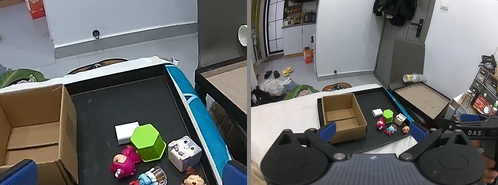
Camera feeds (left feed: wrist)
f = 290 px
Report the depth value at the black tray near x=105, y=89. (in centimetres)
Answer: The camera is 69.4 cm from the black tray near x=105, y=89.
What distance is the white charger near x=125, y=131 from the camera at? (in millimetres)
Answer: Looks like 558 mm.
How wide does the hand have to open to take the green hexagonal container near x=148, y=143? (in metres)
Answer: 0.050 m
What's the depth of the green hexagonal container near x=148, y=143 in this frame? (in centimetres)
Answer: Around 48.9 cm.
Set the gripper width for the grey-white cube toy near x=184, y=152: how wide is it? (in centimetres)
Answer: Maybe 5.5 cm.
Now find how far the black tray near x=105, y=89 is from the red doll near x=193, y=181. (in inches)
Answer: The distance is about 13.2 in.
